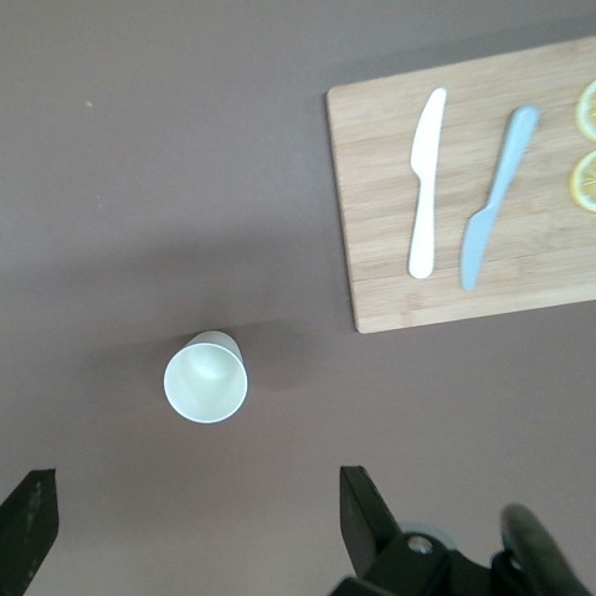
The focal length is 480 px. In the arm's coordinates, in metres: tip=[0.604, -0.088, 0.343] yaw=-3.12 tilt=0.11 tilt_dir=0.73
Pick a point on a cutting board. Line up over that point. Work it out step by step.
Cutting board: pixel (525, 272)
Going straight down, the gripper lands at: (244, 295)
Gap right in the picture ≈ 0.276 m
Gap up in the picture ≈ 0.026 m
Picture right, in the arm's axes = (cos(yaw), sin(yaw)) = (cos(-3.12), sin(-3.12)) = (-1.000, -0.022)
Picture up, in the arm's axes = (-sin(yaw), cos(yaw)) = (0.022, -1.000)
Move = gap right × picture right + gap up × picture up = 0.276 × (-1.000, -0.022) + 0.026 × (0.022, -1.000) = (-0.275, -0.032) m
New position = tip + move = (0.604, -0.088) + (-0.275, -0.032) = (0.329, -0.120) m
Distance to move = √((-0.275)² + (-0.032)²) = 0.277 m
Already lined up (within 0.02 m)? 0.277 ≥ 0.02, so no
